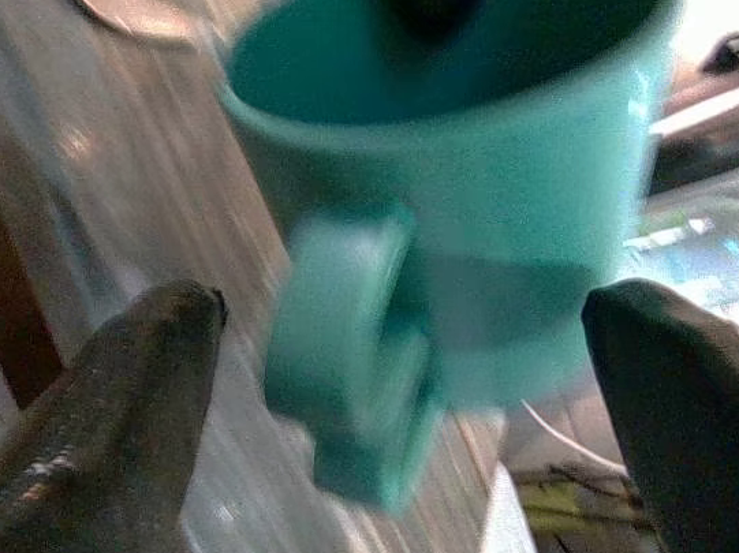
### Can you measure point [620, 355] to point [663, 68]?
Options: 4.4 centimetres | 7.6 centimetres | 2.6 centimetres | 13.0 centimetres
4.4 centimetres

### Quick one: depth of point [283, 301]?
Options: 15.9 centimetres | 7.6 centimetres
7.6 centimetres

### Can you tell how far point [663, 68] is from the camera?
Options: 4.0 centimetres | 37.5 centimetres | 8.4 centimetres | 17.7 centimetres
8.4 centimetres

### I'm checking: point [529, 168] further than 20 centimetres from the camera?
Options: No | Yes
No

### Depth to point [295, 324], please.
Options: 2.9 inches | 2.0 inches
2.9 inches

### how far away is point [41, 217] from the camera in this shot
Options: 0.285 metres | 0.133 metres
0.133 metres

